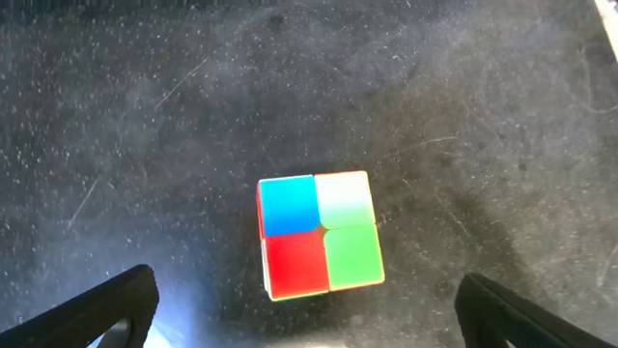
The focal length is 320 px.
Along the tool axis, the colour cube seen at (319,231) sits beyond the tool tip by 3.3 centimeters.
